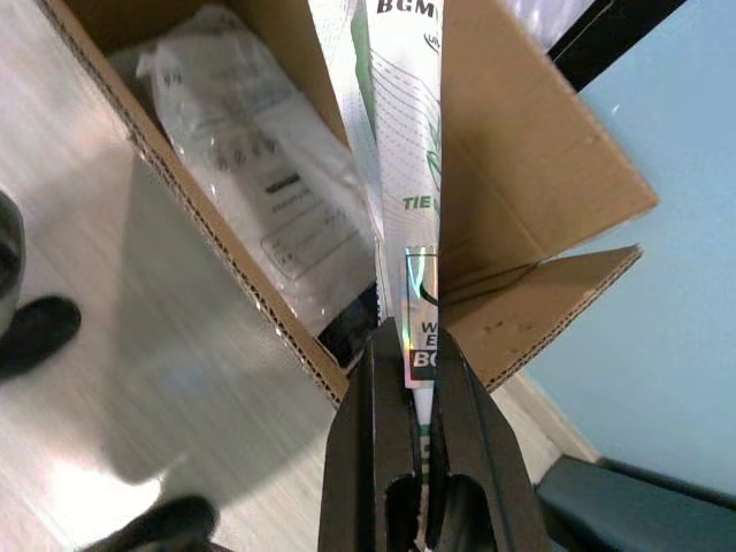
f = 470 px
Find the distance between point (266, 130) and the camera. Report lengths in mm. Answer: 491 millimetres
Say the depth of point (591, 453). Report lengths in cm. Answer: 66.5 centimetres
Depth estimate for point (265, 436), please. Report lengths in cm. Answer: 60.4 centimetres
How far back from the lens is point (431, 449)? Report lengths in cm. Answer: 7.3 centimetres
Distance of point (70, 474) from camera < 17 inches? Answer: No
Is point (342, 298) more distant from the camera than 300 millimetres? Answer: Yes
